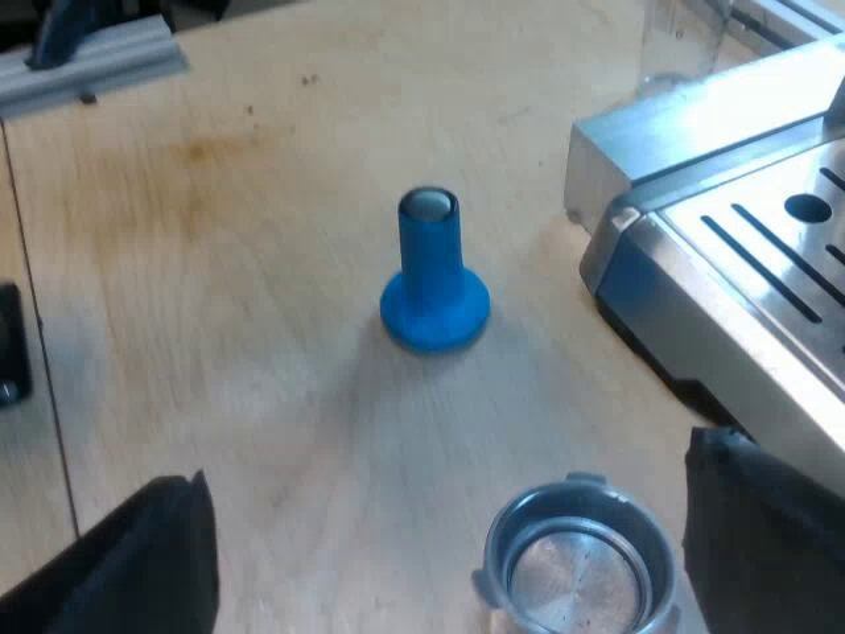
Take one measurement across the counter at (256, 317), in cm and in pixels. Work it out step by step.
Real span ≈ 27.1 cm
Endpoints: (27, 317), (598, 317)
Span in the image = 598 - 27 = 571 px
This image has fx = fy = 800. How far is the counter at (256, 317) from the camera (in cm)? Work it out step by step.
Depth = focal length · real span / span in the image = 800 · 27.1 / 571 = 38.0 cm
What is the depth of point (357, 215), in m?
0.43
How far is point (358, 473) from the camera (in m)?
0.32
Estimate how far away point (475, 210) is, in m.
0.43
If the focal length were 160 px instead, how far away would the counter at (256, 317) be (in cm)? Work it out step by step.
Depth = focal length · real span / span in the image = 160 · 27.1 / 571 = 7.6 cm
